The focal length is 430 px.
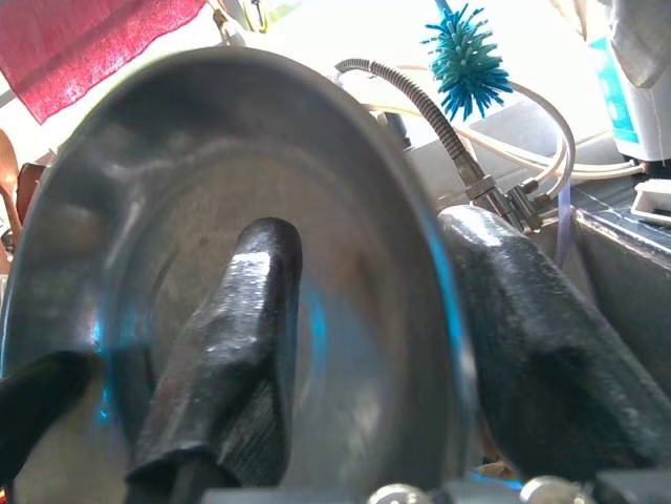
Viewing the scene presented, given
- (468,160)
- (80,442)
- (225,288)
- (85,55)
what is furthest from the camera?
(85,55)

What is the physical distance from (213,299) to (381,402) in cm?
6.2

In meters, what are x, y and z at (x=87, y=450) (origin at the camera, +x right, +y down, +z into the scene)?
(-0.099, 0.081, 0.164)

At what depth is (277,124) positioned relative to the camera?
0.13 meters

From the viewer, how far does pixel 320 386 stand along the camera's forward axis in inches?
4.81

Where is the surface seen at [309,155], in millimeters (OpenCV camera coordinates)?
(-7, -28, 125)

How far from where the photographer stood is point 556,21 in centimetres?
41.3

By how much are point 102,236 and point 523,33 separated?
0.49 metres

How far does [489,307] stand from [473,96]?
309 mm

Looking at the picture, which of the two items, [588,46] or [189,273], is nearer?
[189,273]

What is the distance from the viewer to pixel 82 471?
0.526 feet

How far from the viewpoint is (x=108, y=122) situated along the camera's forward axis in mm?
151

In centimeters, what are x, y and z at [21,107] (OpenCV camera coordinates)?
(-48.9, -22.0, 64.1)

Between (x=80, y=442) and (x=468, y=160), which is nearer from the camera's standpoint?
(x=80, y=442)

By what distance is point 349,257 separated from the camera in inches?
4.69

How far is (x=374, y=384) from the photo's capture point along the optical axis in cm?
11.0

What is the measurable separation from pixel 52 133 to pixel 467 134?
615 mm

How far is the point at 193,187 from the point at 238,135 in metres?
0.04

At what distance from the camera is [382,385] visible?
0.11 m

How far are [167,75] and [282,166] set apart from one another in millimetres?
46

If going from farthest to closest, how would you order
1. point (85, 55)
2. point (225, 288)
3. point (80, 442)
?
point (85, 55) → point (80, 442) → point (225, 288)

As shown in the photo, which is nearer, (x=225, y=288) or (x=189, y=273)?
(x=225, y=288)

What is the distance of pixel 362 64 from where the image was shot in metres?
0.40
